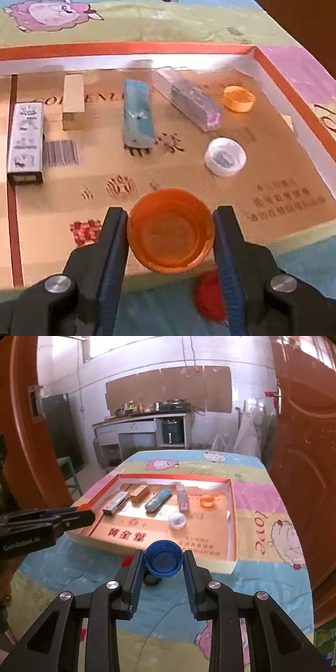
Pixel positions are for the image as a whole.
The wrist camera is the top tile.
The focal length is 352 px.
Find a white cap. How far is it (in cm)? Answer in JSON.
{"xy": [225, 157], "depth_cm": 27.9}
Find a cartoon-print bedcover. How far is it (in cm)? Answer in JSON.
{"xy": [73, 13], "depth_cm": 44.4}
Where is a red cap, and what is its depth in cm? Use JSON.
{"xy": [208, 296], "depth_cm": 18.9}
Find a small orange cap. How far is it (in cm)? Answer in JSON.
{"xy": [239, 99], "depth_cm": 33.4}
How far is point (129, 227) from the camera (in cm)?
11.6
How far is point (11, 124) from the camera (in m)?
0.267
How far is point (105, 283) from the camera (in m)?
0.082
